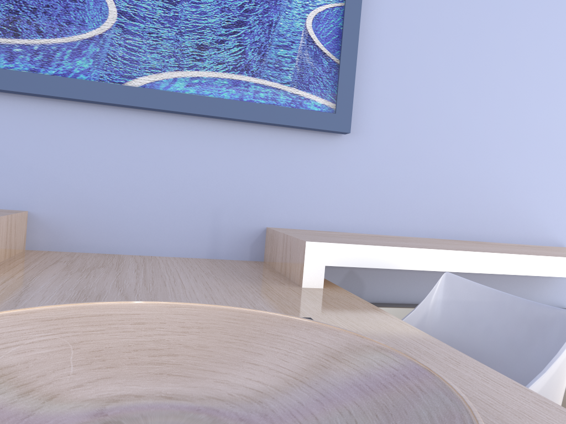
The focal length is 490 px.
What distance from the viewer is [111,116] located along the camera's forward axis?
1575 mm

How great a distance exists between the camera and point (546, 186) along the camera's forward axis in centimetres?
202

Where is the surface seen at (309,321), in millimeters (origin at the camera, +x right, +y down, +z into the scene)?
(33, 135, 603)

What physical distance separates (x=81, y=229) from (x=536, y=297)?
1.79m

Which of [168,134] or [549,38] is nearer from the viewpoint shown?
[168,134]

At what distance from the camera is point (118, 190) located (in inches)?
62.7

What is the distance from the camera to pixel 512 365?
1059mm

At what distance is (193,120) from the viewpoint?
5.38ft

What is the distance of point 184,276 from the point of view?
51.1 inches

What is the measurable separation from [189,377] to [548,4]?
2.12 meters

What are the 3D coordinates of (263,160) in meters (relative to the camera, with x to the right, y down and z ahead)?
(-0.07, -0.18, 1.71)

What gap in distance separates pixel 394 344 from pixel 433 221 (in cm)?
115

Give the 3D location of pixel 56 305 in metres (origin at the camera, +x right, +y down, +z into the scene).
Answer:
(-0.26, 0.11, 0.57)

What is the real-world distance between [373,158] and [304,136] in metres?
0.28

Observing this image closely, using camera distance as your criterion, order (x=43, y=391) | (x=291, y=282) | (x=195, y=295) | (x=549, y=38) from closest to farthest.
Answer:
(x=43, y=391)
(x=195, y=295)
(x=291, y=282)
(x=549, y=38)

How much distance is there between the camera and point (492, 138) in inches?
76.5

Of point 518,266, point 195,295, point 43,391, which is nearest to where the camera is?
point 43,391

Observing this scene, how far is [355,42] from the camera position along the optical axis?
1.70 meters

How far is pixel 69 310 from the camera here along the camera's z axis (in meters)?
0.58

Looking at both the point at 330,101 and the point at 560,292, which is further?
the point at 560,292

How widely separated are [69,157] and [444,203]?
1.35 meters

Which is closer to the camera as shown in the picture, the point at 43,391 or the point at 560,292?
the point at 43,391

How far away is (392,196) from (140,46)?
102 cm
